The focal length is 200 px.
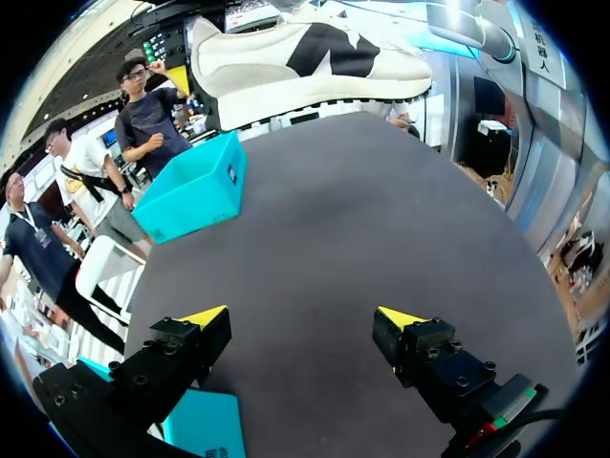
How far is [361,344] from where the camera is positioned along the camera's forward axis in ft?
0.78

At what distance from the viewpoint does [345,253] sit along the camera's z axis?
0.35m

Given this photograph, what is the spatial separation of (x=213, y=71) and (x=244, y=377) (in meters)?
0.37

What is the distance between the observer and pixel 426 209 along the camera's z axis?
1.238ft

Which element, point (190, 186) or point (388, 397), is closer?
point (388, 397)

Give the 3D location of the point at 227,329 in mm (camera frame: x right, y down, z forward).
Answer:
(-42, 54, 94)

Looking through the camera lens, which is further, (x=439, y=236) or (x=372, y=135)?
(x=372, y=135)

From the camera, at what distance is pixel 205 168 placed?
0.74 meters

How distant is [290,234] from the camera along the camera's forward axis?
0.42m

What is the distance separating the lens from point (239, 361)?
0.25m

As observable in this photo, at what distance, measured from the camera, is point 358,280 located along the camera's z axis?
1.020 feet

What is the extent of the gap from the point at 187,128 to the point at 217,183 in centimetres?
226.9

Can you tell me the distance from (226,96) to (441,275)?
374 mm

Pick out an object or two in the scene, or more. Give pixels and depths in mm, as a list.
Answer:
- lifted shoe (305, 58): 124 mm

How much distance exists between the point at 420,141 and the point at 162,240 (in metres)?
0.92

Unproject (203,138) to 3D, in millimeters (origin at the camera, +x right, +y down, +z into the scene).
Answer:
(-1043, -940, 1744)

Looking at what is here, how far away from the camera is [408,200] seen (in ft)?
1.34

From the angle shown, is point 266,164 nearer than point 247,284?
No
